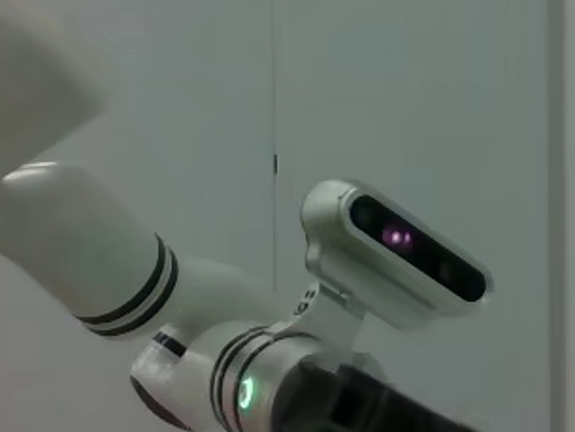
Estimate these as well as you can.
From where the picture was taken, the surface at x=457, y=212 is about 1.29 meters away.
The z-distance from the camera to the surface at x=526, y=165 is 1.28 meters.
The camera sees the surface at x=376, y=182 at a depth of 1.29 meters.
